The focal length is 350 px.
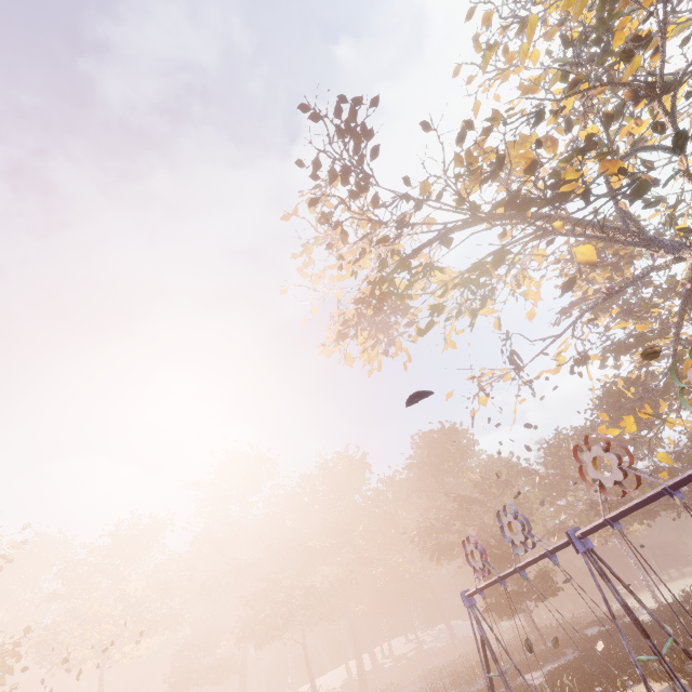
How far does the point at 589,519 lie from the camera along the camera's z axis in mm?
45094

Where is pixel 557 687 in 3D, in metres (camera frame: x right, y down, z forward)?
(11.50, 18.56, 18.83)

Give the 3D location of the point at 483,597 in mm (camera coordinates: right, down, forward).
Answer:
(4202, 7663, 10547)

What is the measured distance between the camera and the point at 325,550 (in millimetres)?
54125

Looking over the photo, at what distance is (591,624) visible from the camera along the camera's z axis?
35125mm

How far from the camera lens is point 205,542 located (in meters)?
52.3

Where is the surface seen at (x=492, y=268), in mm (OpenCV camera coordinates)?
(6041, -3187, 14266)

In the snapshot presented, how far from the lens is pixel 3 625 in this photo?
61.1 m

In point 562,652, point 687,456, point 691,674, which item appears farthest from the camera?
point 687,456

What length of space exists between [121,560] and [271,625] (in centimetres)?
2362

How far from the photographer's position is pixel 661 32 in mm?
9602

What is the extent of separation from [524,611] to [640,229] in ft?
104

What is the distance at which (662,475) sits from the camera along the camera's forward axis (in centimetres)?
1741

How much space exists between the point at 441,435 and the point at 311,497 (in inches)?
1072

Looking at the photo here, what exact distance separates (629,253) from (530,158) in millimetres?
31396

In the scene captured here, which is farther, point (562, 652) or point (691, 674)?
point (562, 652)

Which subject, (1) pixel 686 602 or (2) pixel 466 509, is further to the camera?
(2) pixel 466 509

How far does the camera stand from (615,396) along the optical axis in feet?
123

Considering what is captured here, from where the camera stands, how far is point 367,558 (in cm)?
5591

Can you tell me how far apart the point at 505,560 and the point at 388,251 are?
32.2 metres

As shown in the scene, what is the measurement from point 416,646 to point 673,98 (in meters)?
101

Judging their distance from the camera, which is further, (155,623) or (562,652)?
(155,623)

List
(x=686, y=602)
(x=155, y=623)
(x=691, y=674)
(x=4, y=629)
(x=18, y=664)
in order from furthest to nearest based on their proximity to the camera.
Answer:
(x=18, y=664), (x=4, y=629), (x=155, y=623), (x=686, y=602), (x=691, y=674)
